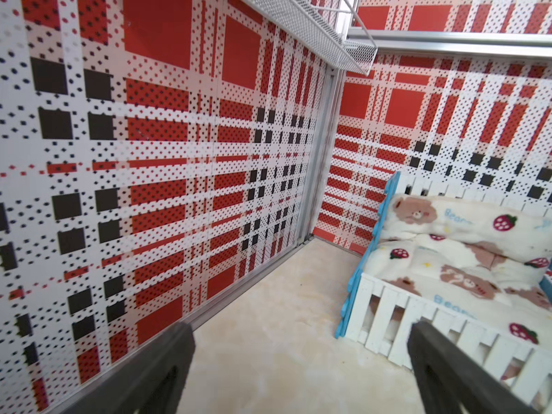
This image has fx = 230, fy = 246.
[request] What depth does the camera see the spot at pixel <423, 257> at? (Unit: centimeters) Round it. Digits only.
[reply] 38
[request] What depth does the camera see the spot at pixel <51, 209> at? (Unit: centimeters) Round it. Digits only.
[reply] 22
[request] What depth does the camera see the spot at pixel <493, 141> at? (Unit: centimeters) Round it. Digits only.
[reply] 41
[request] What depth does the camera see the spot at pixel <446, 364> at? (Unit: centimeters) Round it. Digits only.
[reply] 7
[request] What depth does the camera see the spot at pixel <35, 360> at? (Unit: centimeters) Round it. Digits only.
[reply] 25
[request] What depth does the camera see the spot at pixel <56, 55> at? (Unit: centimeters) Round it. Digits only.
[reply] 19
